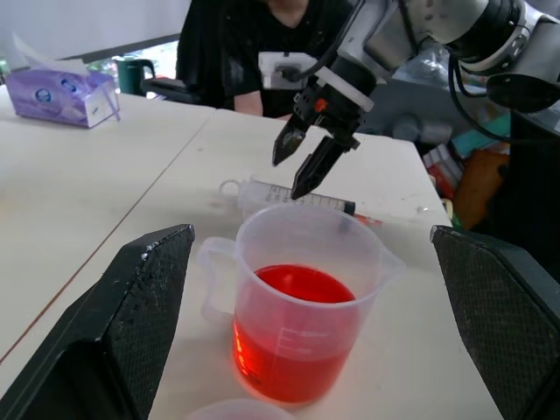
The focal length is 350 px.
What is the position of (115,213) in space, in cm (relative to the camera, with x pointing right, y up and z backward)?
(-17.4, -0.2, -36.0)

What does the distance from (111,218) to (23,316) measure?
12.7 cm

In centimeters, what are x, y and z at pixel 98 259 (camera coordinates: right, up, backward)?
(-16.2, -4.2, -30.4)

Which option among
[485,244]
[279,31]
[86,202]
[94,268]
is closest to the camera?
[485,244]

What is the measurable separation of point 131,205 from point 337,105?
24.2cm

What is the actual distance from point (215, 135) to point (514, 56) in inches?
16.04

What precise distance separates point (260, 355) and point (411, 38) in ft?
0.91

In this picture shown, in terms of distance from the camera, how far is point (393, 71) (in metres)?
0.31

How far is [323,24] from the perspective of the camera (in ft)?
2.84

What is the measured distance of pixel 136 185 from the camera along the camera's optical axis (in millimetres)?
411

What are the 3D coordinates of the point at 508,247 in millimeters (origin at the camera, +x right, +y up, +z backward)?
(51, -8, -75)

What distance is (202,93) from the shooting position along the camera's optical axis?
100.6 cm

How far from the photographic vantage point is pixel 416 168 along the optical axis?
0.56 meters

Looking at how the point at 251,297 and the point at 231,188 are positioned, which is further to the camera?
the point at 231,188

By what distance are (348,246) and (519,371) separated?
0.583 ft

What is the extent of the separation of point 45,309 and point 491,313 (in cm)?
29.2

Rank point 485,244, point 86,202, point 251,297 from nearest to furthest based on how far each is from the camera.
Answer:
point 485,244 < point 251,297 < point 86,202

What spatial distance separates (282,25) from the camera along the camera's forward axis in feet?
2.84

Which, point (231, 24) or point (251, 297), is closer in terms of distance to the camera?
point (251, 297)

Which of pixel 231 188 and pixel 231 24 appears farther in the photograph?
pixel 231 24

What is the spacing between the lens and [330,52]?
31.8cm

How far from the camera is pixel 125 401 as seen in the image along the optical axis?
6.2cm

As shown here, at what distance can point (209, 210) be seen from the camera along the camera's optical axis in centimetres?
38.6
